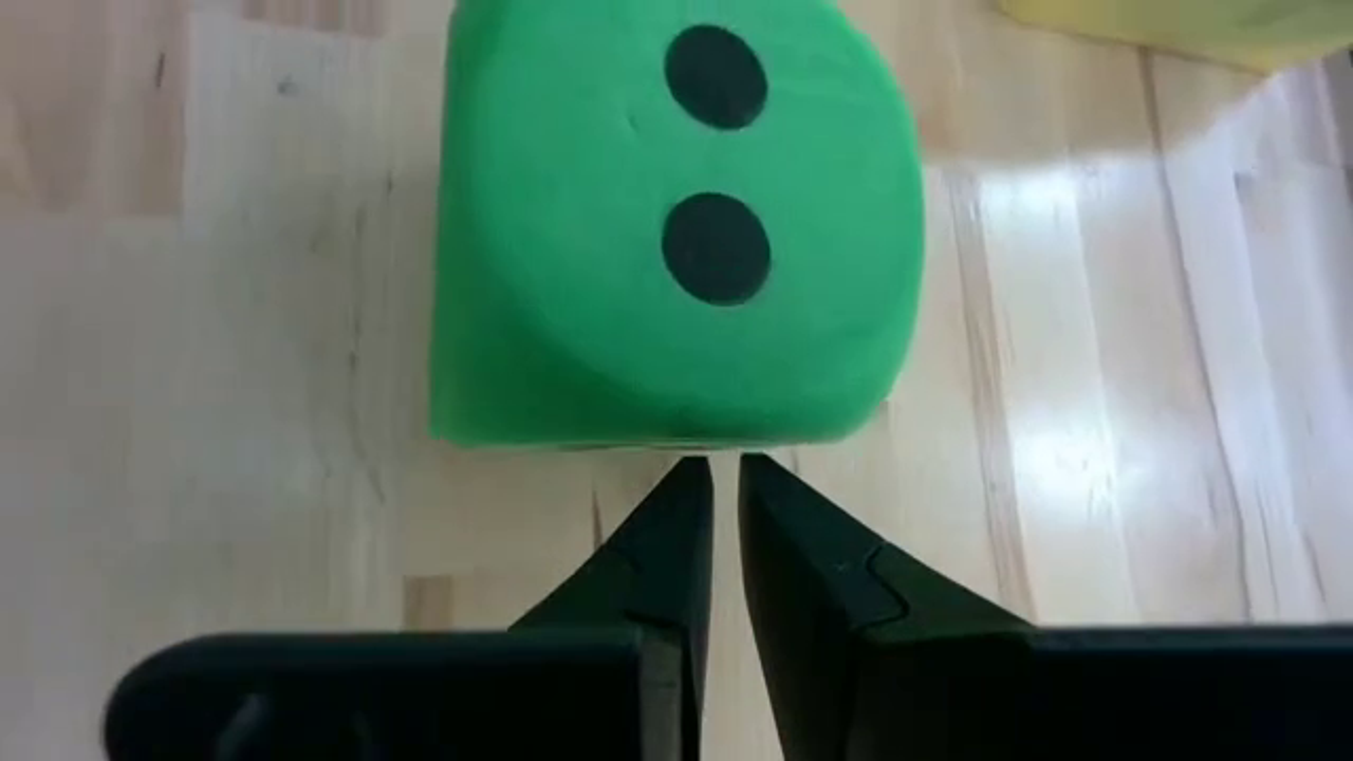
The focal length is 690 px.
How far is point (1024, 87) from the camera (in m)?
0.237
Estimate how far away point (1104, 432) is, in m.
0.225
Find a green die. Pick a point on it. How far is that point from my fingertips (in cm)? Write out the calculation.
Where the fingertips would meet: at (740, 493), depth ≈ 10.9 cm
Green die: at (683, 214), depth ≈ 9.8 cm
Forward = object depth - fingertip depth = 9.8 - 10.9 = -1.1 cm
Right of the fingertips ≈ -0.9 cm
Down from the fingertips ≈ -4.1 cm
Total distance = √(forward² + right² + down²) = √((-1.1)² + (-0.9)² + (-4.1)²) = 4.3 cm
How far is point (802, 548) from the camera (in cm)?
7.5
